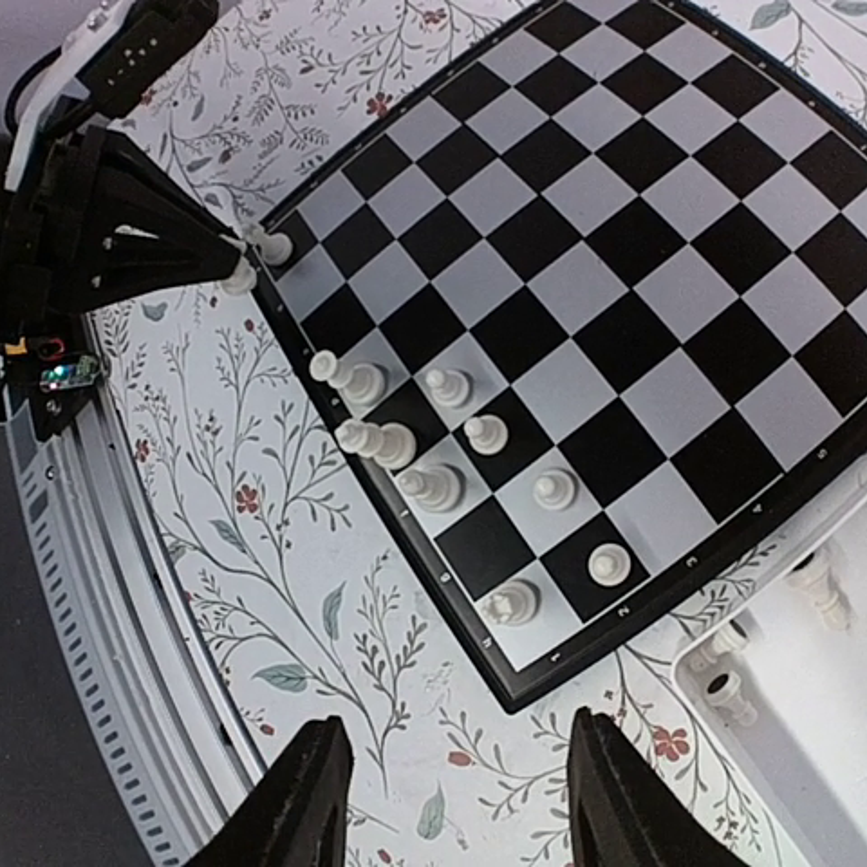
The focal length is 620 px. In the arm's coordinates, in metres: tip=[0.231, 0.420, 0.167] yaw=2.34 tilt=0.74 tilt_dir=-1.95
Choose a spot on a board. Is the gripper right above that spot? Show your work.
Board: at (683, 275)
Going straight down, the gripper lands at: (584, 641)
Offset right in the picture ≈ 0.051 m
Offset up in the picture ≈ 0.141 m
Picture right, in the arm's axes = (cos(yaw), sin(yaw)) = (cos(2.34), sin(2.34)) = (-0.696, 0.718)
Picture up, in the arm's axes = (-sin(yaw), cos(yaw)) = (-0.718, -0.696)
Move = offset right · picture right + offset up · picture up = 0.051 · (-0.696, 0.718) + 0.141 · (-0.718, -0.696) = (-0.137, -0.062) m
Goal = tip + move = (0.231, 0.420) + (-0.137, -0.062) = (0.094, 0.358) m
Distance to move = √((-0.137)² + (-0.062)²) = 0.150 m
Lined up (within 0.02 m)? 0.150 ≥ 0.02, so no
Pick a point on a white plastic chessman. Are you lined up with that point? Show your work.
White plastic chessman: at (362, 383)
Going straight down, the gripper lands at: (584, 641)
Offset right in the picture ≈ -0.089 m
Offset up in the picture ≈ 0.110 m
Picture right, in the arm's axes = (cos(yaw), sin(yaw)) = (cos(2.34), sin(2.34)) = (-0.696, 0.718)
Picture up, in the arm's axes = (-sin(yaw), cos(yaw)) = (-0.718, -0.696)
Move = offset right · picture right + offset up · picture up = -0.089 · (-0.696, 0.718) + 0.110 · (-0.718, -0.696) = (-0.017, -0.140) m
Goal = tip + move = (0.231, 0.420) + (-0.017, -0.140) = (0.214, 0.280) m
Distance to move = √((-0.017)² + (-0.140)²) = 0.141 m
Lined up (within 0.02 m)? 0.141 ≥ 0.02, so no
